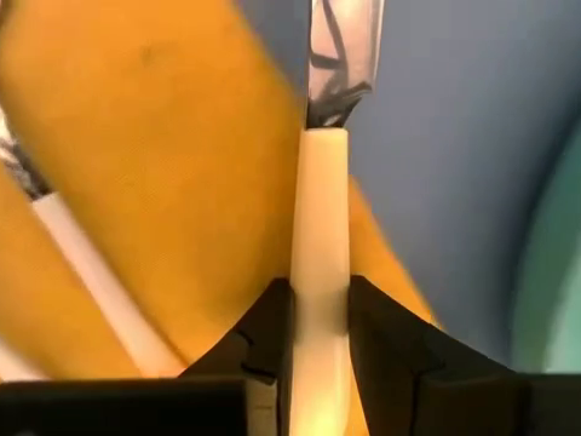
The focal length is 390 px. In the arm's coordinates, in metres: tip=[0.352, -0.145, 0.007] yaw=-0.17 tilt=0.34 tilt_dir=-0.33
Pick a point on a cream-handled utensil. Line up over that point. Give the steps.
Cream-handled utensil: at (324, 207)
Going straight down, the gripper lands at: (314, 290)
Offset right in the image ≈ -0.001 m
Offset up in the image ≈ 0.027 m
Image right, in the arm's axes = (cos(yaw), sin(yaw)) = (cos(-0.17), sin(-0.17)) = (0.986, -0.169)
Image up, in the arm's axes = (-sin(yaw), cos(yaw)) = (0.169, 0.986)
Move = offset right × image right + offset up × image up = -0.001 × (0.986, -0.169) + 0.027 × (0.169, 0.986) = (0.004, 0.027) m
New position = tip + move = (0.352, -0.145) + (0.004, 0.027) = (0.356, -0.118) m
Length of the move = √(0.004² + 0.027²) = 0.027 m
Lined up before moving (within 0.02 m)? 0.027 ≥ 0.02, so no
